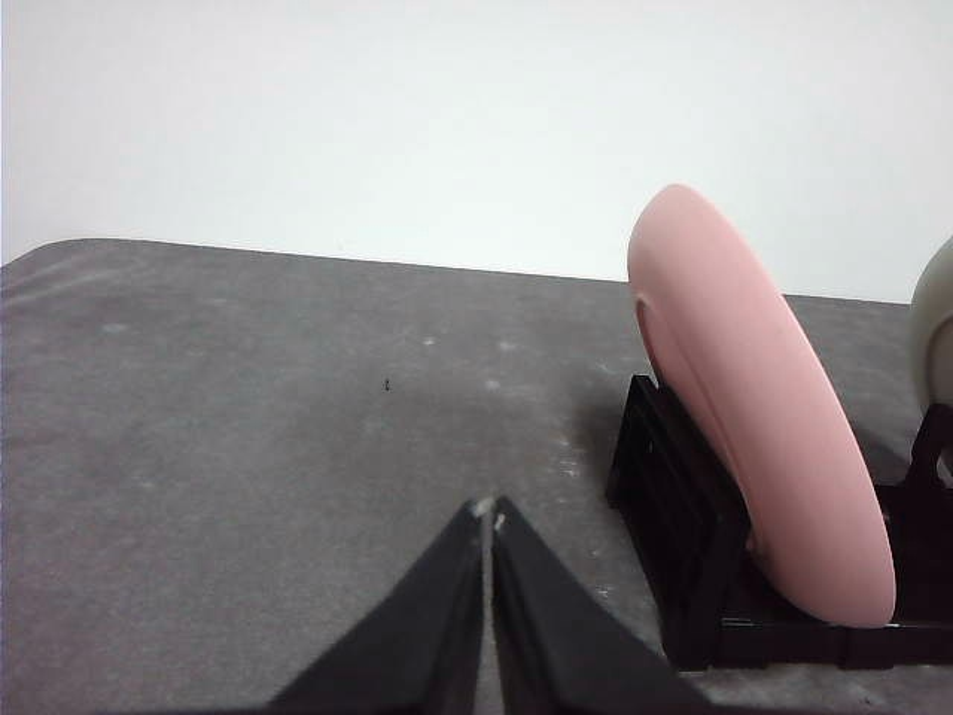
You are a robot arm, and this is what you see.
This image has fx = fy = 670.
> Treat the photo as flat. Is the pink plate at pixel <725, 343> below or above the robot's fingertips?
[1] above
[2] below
[1]
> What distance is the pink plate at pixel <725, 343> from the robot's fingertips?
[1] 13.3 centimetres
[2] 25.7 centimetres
[1]
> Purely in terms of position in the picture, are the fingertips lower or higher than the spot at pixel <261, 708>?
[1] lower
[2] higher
[2]
